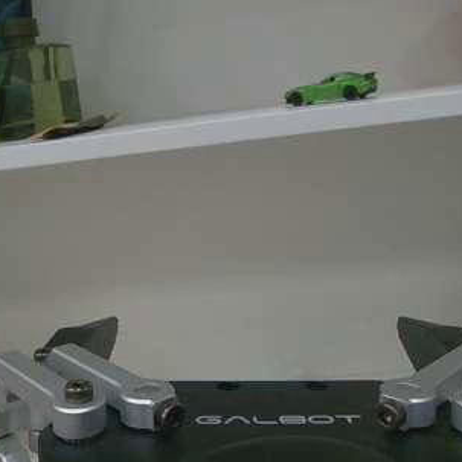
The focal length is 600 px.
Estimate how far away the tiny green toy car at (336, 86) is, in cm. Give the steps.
Physical span ≈ 8.0 cm
Edge pixels: (286, 93), (378, 82)
Span in pixels = √((378 − 286)² + (93 − 82)²) = 93 px
Distance = focal length × physical span / span in pixels = 600 × 8.0 / 93 = 51.6 cm
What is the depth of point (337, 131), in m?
0.69
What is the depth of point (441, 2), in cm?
65.8
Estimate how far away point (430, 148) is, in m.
0.69
